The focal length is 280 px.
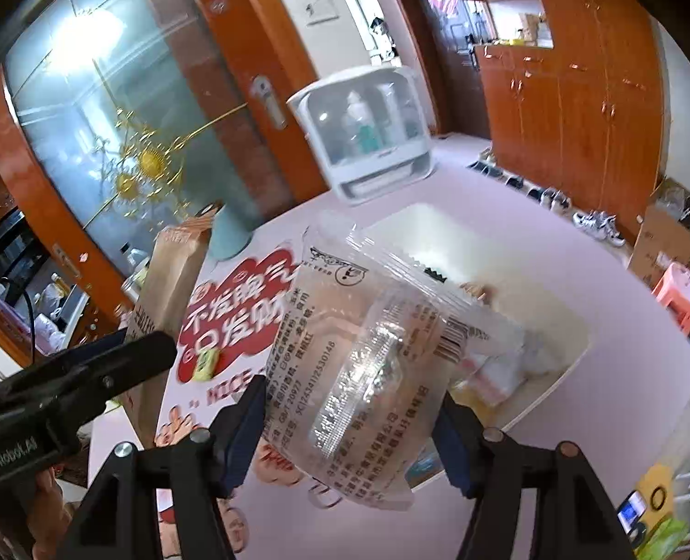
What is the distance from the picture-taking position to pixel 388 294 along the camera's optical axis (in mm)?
95

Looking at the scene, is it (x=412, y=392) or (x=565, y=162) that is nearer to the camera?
(x=412, y=392)

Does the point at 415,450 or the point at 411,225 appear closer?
the point at 415,450

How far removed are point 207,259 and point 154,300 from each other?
0.62 metres

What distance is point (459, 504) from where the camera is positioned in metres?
0.19

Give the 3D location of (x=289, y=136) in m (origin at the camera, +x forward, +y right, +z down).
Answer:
(0.661, -0.143, -0.378)

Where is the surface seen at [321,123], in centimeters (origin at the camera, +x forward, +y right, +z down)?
(51.5, -4.7, -32.5)

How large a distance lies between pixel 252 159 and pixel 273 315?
1.513 ft

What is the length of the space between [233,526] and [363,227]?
562 mm

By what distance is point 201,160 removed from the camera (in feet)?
2.08

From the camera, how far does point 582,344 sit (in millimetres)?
194

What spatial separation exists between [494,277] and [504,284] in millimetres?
18

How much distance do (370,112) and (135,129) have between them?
59.3cm

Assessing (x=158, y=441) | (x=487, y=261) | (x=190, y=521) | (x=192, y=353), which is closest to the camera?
(x=190, y=521)

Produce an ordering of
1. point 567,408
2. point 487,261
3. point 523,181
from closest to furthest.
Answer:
1. point 567,408
2. point 487,261
3. point 523,181

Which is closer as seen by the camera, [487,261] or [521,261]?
[487,261]

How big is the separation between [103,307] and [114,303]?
0.07 metres

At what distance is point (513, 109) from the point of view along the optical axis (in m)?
1.44

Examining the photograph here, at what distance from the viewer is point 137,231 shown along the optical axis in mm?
655

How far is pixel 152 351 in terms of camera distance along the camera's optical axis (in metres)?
0.10

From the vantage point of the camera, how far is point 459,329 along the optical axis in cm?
8.6

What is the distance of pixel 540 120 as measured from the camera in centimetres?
127.2

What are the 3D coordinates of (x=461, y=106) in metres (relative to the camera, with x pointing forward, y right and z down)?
(2.457, 1.246, -1.915)
